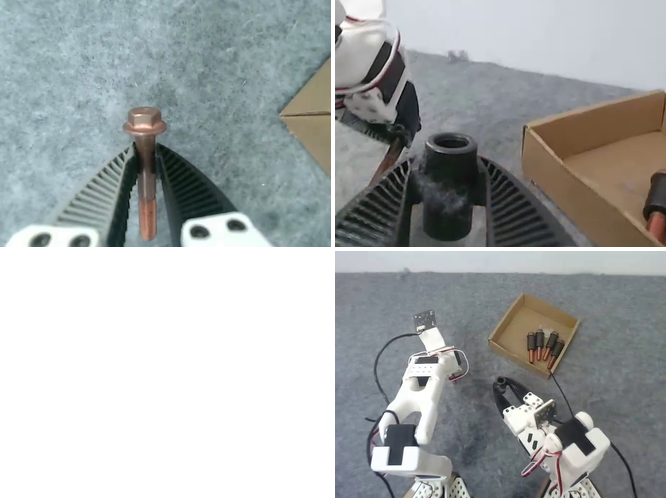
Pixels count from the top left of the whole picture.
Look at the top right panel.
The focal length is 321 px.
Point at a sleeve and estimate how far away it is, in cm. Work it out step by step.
Location: (448, 184)
Edges: (442, 133), (450, 240)
Apparent span = √((450 - 442)² + (240 - 133)²) = 107 px
Physical span ≈ 3.6 cm
Depth = focal length · physical span / apparent span = 321 · 3.6 / 107 = 10.8 cm
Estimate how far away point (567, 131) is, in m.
0.256
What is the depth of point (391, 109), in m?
0.191
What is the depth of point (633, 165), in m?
0.256
